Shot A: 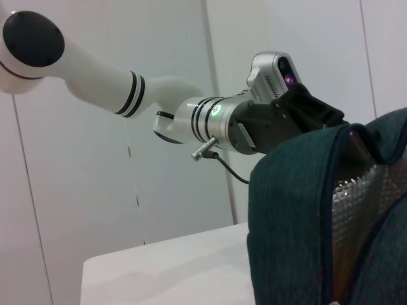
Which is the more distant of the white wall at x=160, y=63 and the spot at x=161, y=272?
white wall at x=160, y=63
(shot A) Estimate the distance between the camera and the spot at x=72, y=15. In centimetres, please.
130
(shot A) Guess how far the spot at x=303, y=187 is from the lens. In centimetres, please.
18
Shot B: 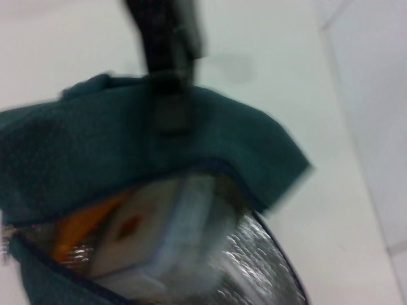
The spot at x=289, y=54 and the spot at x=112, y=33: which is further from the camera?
spot at x=289, y=54
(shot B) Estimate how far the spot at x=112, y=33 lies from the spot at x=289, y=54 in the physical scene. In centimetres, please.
27
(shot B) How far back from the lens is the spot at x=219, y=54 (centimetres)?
53
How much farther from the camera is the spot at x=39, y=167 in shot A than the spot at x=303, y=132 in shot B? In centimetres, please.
79
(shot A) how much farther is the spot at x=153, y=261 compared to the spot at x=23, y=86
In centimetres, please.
20
